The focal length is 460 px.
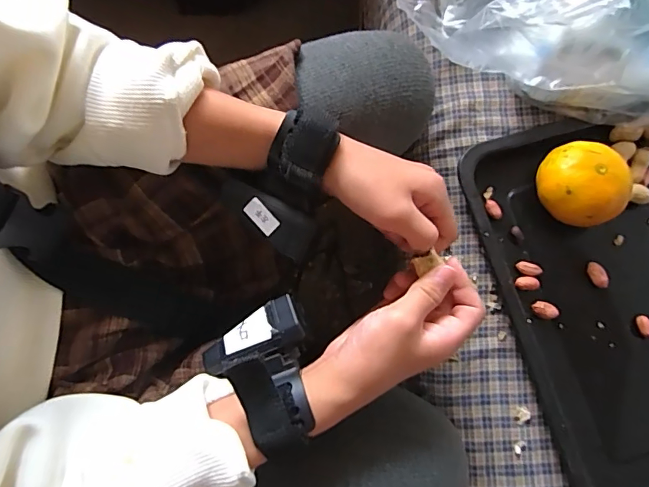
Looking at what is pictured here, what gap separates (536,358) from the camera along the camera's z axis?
13.33 inches

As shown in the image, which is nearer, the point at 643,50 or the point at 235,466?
the point at 235,466

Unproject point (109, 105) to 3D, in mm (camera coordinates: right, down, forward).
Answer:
(-121, -78, 260)

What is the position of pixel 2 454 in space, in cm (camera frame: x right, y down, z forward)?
(-14.9, 9.8, 21.3)

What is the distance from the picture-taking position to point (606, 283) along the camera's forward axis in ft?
1.177

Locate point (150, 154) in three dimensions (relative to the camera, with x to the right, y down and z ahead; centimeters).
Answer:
(-10.6, -5.5, 28.2)

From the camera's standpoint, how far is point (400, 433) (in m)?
0.300

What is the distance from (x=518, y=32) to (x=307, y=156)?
184 millimetres

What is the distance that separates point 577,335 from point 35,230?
39.9cm

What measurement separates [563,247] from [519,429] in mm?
147

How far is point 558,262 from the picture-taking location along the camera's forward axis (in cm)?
37.0

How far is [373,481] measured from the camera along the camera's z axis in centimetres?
28.0

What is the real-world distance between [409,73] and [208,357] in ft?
0.779

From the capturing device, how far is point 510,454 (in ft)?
1.126

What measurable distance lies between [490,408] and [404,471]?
102mm

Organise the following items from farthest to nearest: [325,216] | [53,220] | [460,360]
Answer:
[325,216] > [460,360] > [53,220]

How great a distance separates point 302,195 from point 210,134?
68 millimetres

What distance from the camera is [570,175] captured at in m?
0.340

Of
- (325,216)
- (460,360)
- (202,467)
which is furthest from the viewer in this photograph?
(325,216)

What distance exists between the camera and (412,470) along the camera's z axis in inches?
11.23

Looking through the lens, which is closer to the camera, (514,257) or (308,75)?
(308,75)

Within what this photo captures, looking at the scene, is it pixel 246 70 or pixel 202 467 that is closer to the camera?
pixel 202 467

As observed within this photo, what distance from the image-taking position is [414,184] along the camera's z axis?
0.273 meters
